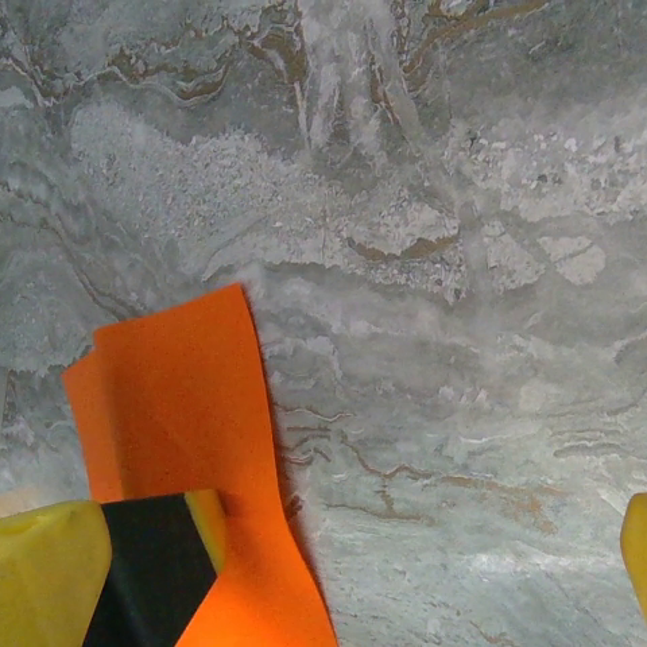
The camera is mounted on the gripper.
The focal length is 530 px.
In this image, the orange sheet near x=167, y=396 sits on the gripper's left.
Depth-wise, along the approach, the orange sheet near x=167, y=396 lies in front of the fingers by 144 mm.
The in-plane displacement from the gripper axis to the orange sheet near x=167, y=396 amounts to 93 mm left and 67 mm down.
